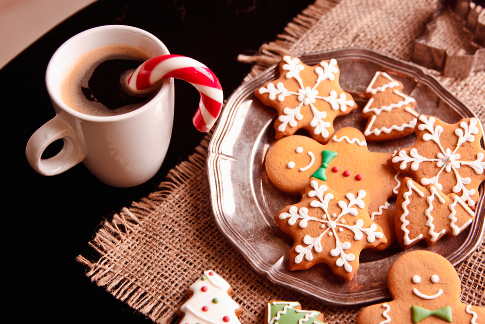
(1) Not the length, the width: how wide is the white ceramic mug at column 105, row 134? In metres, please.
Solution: roughly 0.088 metres
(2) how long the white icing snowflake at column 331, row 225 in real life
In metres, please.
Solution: That's around 0.072 metres.
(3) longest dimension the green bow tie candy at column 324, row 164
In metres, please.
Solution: Roughly 0.022 metres at its longest.
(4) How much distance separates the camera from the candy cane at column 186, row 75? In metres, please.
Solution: Roughly 0.359 metres.
